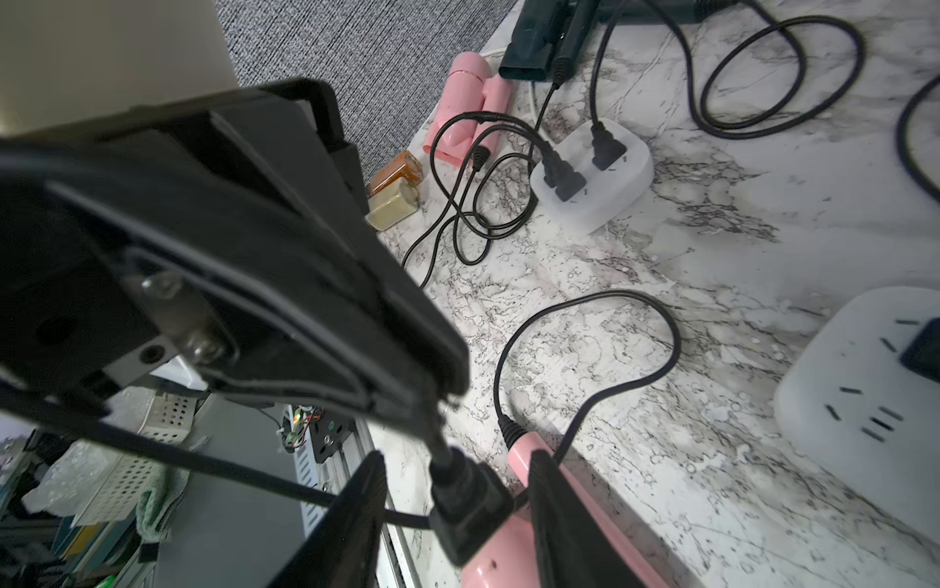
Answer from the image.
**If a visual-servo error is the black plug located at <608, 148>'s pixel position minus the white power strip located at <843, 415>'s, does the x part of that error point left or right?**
Left.

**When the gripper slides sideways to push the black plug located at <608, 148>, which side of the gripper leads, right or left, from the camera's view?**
Right.

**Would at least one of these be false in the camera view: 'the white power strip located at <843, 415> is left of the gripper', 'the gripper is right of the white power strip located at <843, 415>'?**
Yes.

